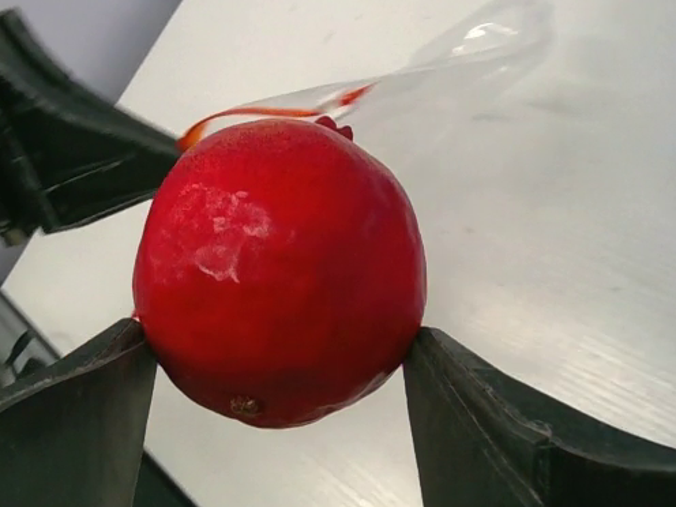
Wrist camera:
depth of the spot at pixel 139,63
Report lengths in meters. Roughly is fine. 0.78
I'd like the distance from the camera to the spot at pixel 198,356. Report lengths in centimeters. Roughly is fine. 12
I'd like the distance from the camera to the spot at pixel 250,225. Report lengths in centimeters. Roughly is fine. 12
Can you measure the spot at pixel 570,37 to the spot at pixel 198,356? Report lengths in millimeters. 453
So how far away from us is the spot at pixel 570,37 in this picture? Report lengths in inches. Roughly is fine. 19
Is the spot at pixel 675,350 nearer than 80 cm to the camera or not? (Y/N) Y
